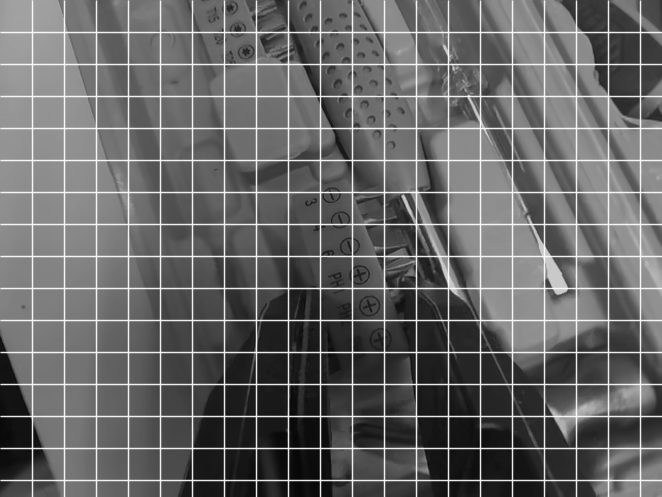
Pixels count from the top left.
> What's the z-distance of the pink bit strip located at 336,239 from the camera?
Roughly 9.8 cm
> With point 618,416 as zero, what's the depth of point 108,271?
Roughly 2.9 cm
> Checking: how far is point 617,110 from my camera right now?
Roughly 11.1 cm
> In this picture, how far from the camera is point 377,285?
Roughly 9.5 cm
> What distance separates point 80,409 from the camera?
Roughly 12.3 cm
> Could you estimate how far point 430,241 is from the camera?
Roughly 10.9 cm
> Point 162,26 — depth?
Roughly 13.1 cm
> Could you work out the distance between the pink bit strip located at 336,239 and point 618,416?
Roughly 8.2 cm
